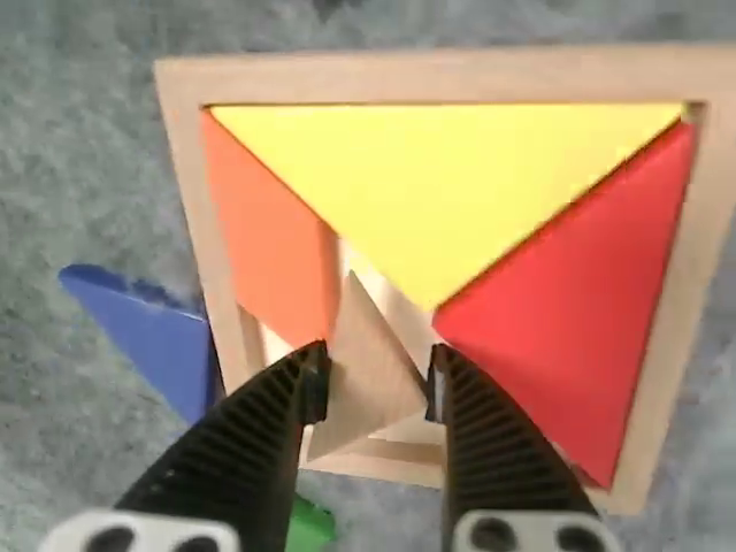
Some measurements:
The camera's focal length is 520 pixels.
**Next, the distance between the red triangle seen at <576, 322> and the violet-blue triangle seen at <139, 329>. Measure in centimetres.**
Just about 12.6 centimetres.

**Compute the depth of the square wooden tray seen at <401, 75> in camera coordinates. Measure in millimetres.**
Close to 110 millimetres.

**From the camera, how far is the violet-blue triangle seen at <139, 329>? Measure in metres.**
Its depth is about 0.162 metres.

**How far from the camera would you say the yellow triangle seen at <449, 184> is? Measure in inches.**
It's 4.7 inches away.

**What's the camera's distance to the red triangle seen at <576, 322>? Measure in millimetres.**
It's roughly 129 millimetres from the lens.

